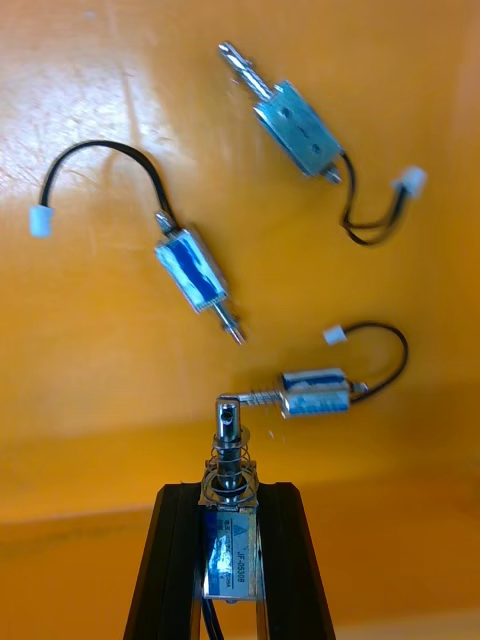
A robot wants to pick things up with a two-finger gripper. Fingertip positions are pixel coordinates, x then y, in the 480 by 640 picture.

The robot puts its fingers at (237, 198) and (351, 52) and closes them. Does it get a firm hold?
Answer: Yes

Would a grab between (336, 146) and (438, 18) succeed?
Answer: No

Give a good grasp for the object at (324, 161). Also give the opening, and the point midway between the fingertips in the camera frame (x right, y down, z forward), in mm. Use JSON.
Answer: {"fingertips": [[263, 177], [340, 102]], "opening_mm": 37, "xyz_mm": [26, -61, 142]}

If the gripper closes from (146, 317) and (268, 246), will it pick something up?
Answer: Yes

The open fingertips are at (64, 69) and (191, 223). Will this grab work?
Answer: No

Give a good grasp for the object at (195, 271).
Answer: [[147, 278], [229, 230]]

